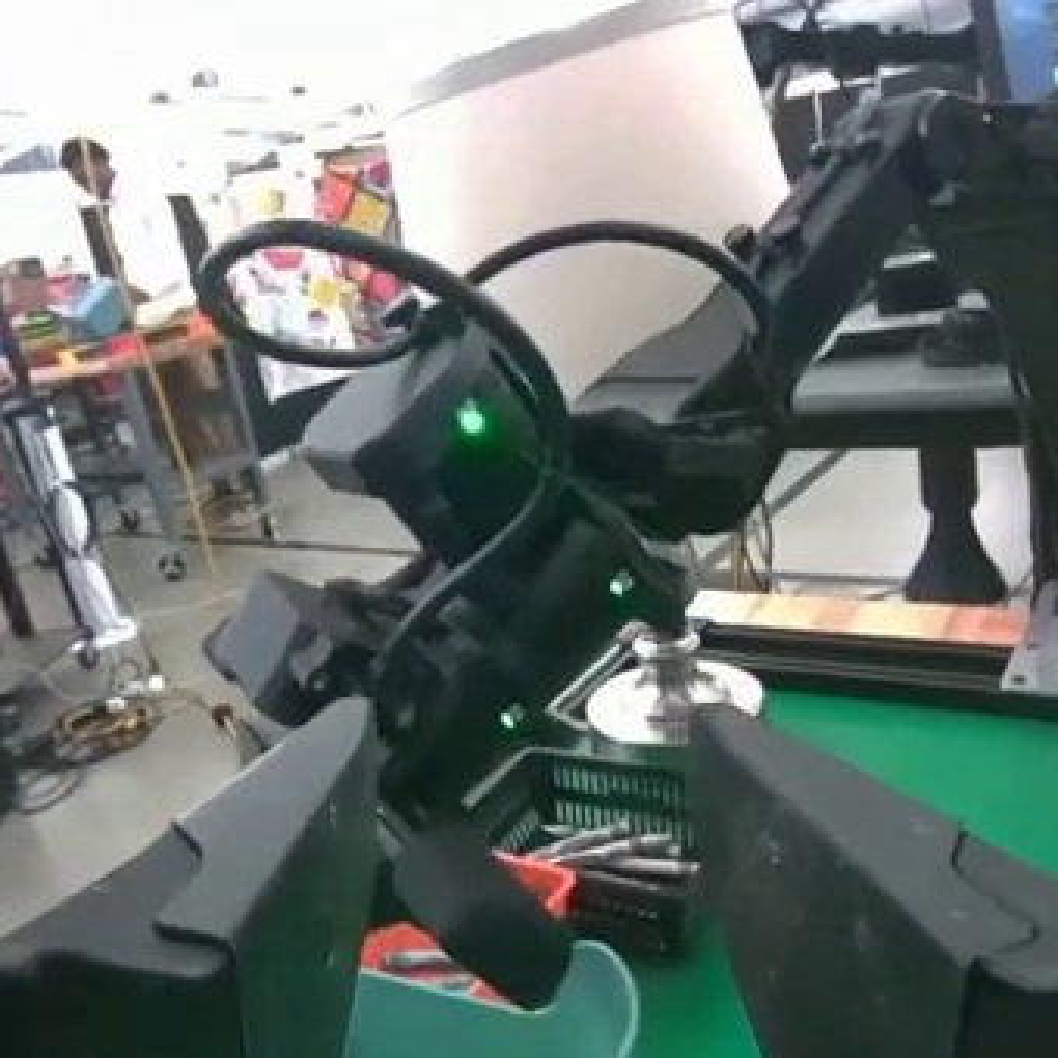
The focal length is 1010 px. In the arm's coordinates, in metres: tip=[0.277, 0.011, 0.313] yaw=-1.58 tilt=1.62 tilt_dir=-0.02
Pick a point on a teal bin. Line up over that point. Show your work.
Teal bin: pixel (452, 1056)
Spot straight below the gripper: below the picture
Error right in the picture ≈ -0.049 m
Error up in the picture ≈ 0.257 m
Picture right, in the arm's axes = (cos(yaw), sin(yaw)) = (cos(-1.58), sin(-1.58)) = (-0.009, -1.000)
Picture up, in the arm's axes = (-sin(yaw), cos(yaw)) = (1.000, -0.009)
Move = error right × picture right + error up × picture up = -0.049 × (-0.009, -1.000) + 0.257 × (1.000, -0.009) = (0.257, 0.047) m
New position = tip + move = (0.277, 0.011) + (0.257, 0.047) = (0.534, 0.058) m
Distance to move = √(0.257² + 0.047²) = 0.261 m
Already lined up (within 0.02 m)? 0.261 ≥ 0.02, so no
